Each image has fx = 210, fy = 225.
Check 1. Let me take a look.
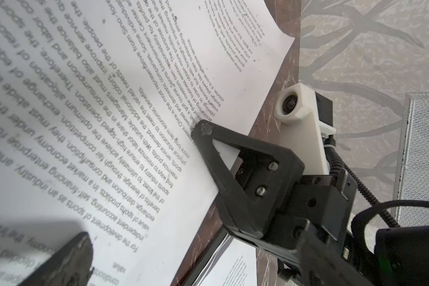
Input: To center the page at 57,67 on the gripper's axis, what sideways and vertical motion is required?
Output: left by 5.2 centimetres, up by 7.0 centimetres
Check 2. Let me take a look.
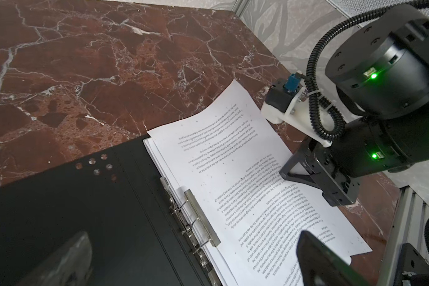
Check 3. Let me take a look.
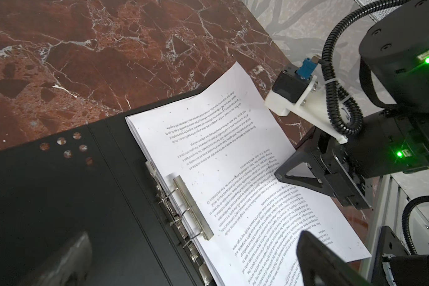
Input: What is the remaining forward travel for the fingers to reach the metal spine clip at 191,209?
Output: ~9.9 centimetres
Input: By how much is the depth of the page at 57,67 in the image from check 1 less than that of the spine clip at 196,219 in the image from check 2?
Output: 17.5 centimetres
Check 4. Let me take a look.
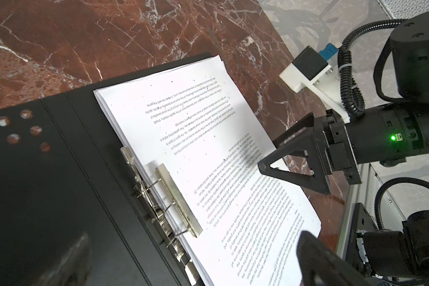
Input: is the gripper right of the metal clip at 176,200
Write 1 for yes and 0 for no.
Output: 1
